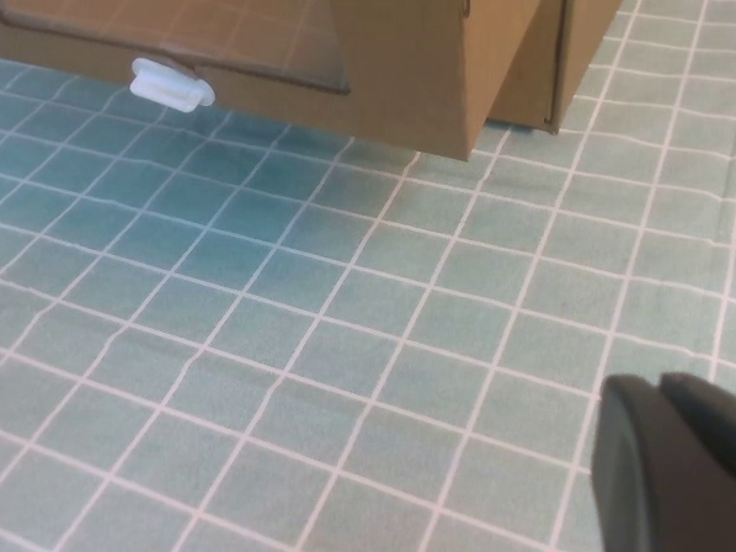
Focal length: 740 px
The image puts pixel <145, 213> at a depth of 476 millimetres.
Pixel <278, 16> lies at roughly 283 millimetres from the camera.
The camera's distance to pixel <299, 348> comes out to 388 millimetres.
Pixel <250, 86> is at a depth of 312 millimetres.
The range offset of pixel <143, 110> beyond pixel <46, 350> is 154 millimetres.
